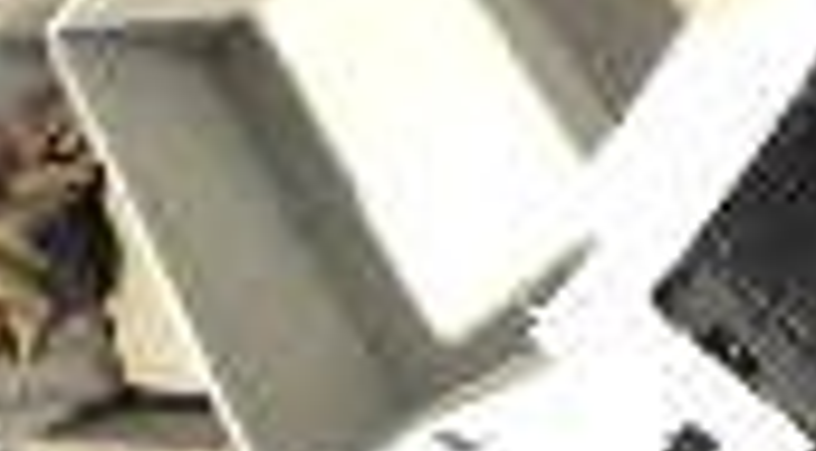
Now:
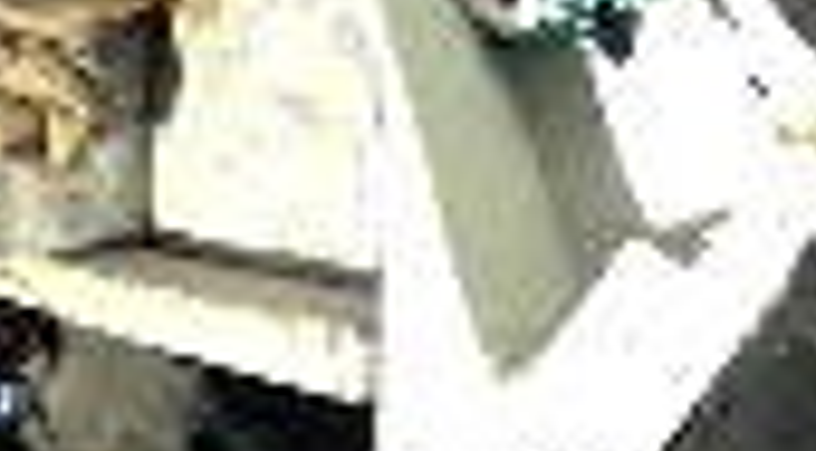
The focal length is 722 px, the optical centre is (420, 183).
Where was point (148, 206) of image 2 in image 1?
[120, 368]
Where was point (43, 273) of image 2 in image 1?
[40, 448]
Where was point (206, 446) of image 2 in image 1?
out of view
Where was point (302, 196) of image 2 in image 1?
hidden
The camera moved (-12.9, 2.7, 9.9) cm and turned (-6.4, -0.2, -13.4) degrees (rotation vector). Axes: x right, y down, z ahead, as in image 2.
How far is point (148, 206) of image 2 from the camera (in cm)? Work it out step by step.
Same point in image 1: (120, 368)
Lens distortion: too large to triangulate
Depth: about 103.7 cm
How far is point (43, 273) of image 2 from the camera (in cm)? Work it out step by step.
Same point in image 1: (40, 448)
Lens distortion: too large to triangulate
Depth: about 93.6 cm
